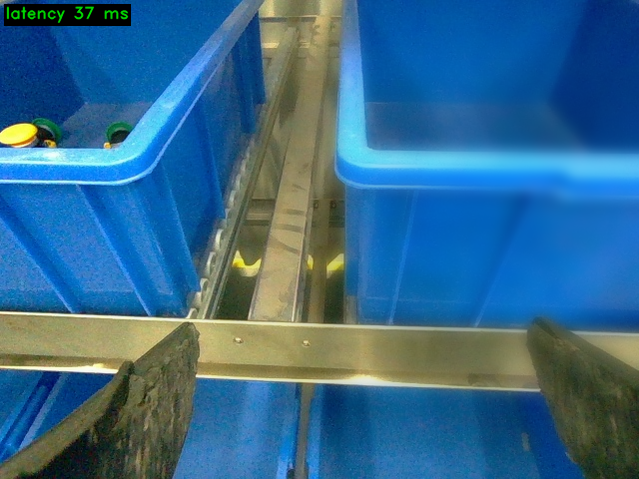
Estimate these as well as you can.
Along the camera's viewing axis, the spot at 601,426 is 7.8 centimetres out.
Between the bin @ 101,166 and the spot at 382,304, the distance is 20.9 centimetres.
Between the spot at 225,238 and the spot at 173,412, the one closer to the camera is the spot at 173,412.
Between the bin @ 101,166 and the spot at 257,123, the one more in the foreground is the bin @ 101,166.
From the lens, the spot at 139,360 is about 8.3 centimetres away.
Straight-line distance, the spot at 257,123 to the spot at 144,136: 33.6 centimetres.
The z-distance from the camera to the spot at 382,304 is 30.3 centimetres.
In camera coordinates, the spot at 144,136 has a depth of 24.0 centimetres.
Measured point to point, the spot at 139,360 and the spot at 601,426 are 9.4 centimetres apart.
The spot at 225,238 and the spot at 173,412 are 32.2 centimetres apart.
